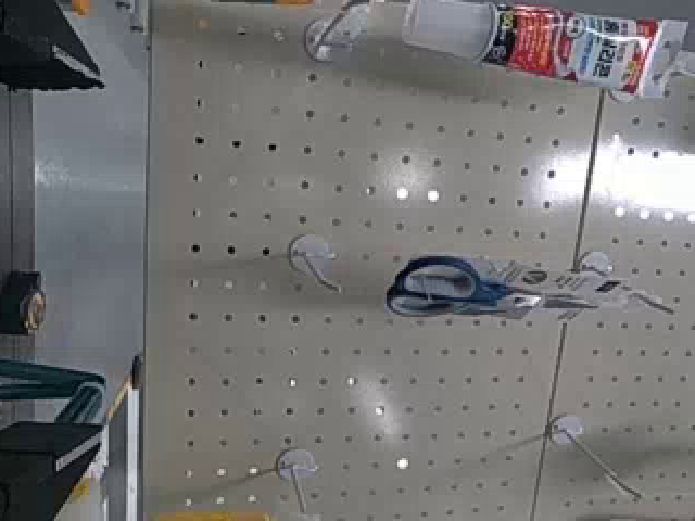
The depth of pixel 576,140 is 44.8 centimetres.
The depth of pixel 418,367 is 44.8 centimetres.
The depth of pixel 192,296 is 38.9 centimetres.
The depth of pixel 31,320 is 71.6 centimetres.
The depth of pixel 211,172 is 37.7 centimetres.
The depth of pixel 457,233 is 43.4 centimetres.
